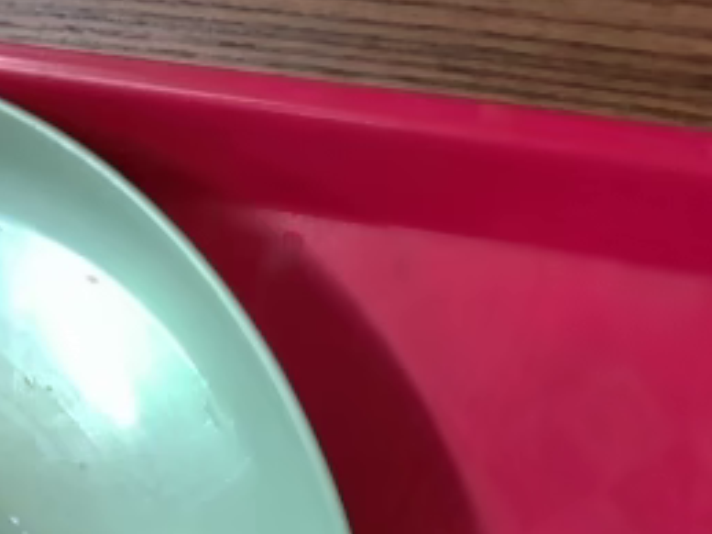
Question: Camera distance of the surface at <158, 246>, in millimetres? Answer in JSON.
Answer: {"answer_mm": 128}

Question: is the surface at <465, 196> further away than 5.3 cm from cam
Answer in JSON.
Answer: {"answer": true}

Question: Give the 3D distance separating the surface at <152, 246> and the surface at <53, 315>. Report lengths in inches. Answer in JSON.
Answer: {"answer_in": 0.8}

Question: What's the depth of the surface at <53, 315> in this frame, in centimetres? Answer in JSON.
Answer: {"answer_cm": 13.4}

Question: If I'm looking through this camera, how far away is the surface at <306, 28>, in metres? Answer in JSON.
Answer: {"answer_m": 0.138}

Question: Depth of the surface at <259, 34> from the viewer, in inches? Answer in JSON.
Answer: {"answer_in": 5.5}

